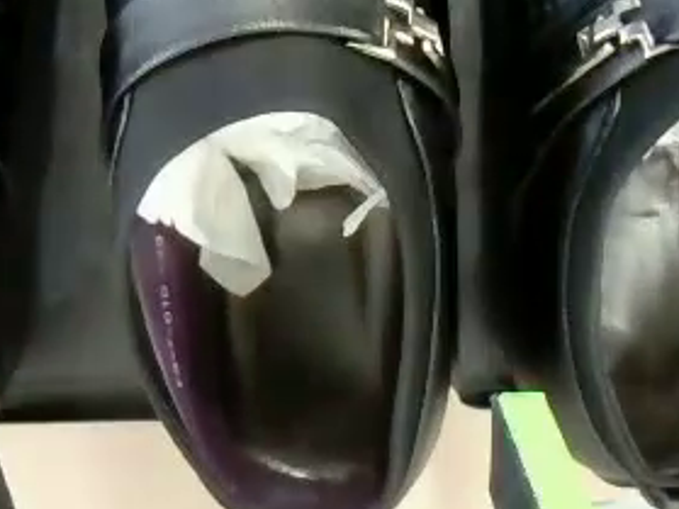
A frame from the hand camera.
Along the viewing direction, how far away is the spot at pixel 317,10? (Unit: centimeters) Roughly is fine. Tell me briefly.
17 cm from the camera.
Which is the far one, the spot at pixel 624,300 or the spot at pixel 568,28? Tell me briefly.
The spot at pixel 624,300, I'd say.
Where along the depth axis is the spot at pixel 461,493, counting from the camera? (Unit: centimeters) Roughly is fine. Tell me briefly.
About 37 cm from the camera.
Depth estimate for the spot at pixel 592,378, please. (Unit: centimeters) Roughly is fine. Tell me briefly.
It's roughly 21 cm from the lens.
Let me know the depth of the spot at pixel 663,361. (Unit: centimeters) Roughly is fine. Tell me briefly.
That's 25 cm.
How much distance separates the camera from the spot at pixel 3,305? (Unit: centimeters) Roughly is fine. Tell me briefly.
That's 24 cm.
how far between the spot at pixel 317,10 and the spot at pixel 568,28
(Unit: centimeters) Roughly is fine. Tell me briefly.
My estimate is 7 cm.
